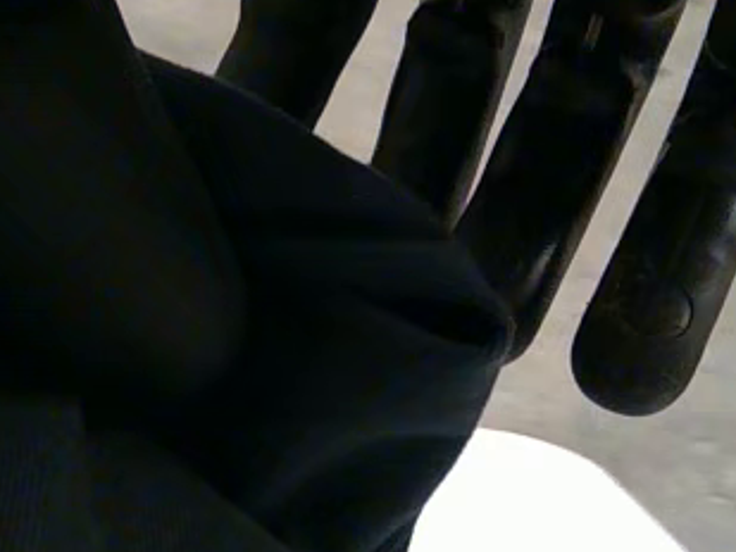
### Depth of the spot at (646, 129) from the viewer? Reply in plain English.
The spot at (646, 129) is at a depth of 51.8 cm.

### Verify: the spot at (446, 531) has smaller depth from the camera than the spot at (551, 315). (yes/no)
yes

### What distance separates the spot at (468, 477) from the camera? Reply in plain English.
From the lens, the spot at (468, 477) is about 43.2 cm away.

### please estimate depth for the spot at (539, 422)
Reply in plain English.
The spot at (539, 422) has a depth from the camera of 53.7 cm.

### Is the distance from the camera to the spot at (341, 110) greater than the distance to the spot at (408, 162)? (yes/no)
yes

